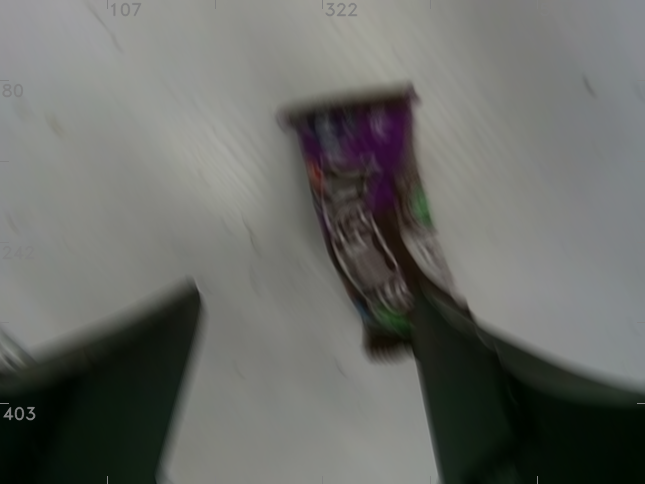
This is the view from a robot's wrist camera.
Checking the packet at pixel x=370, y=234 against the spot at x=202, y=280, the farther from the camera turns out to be the spot at x=202, y=280.
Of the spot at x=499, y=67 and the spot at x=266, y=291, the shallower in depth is the spot at x=499, y=67.
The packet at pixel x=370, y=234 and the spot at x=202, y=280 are 9 centimeters apart.
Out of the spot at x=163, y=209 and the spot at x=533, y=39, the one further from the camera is the spot at x=163, y=209.
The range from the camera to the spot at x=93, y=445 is 8 centimeters.
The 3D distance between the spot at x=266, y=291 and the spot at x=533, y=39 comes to 16 centimeters.
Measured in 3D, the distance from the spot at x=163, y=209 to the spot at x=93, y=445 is 14 centimeters.
